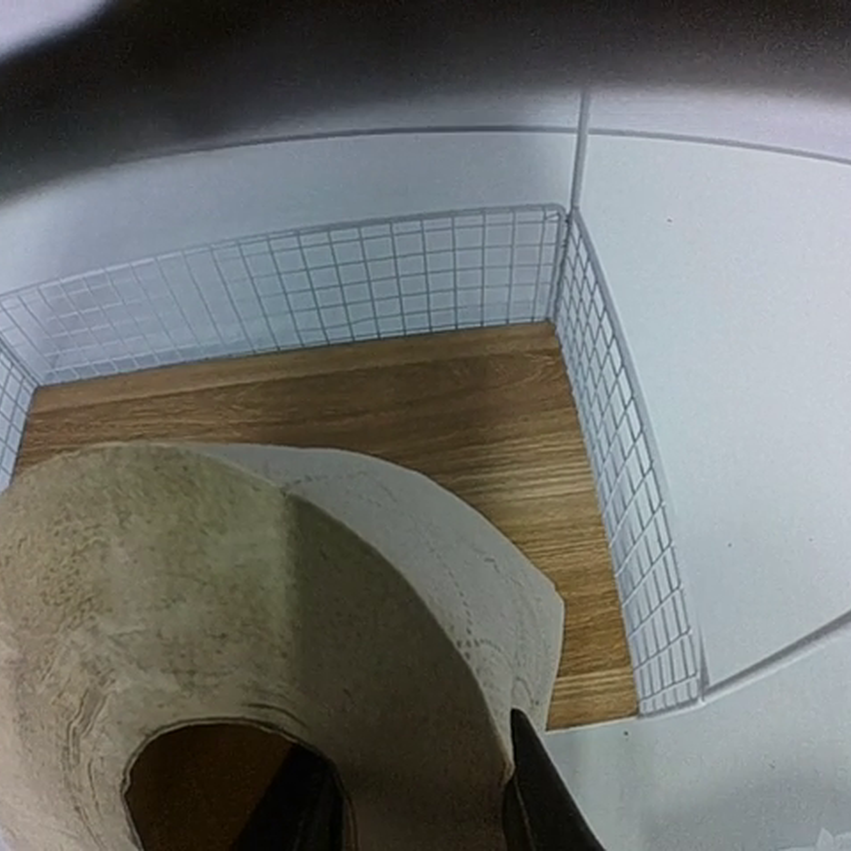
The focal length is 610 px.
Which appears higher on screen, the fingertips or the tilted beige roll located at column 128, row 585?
The tilted beige roll located at column 128, row 585 is higher in the picture.

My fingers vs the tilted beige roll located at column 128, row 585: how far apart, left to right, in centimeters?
Measured sideways from the fingers, the position of the tilted beige roll located at column 128, row 585 is 4.0 cm left.

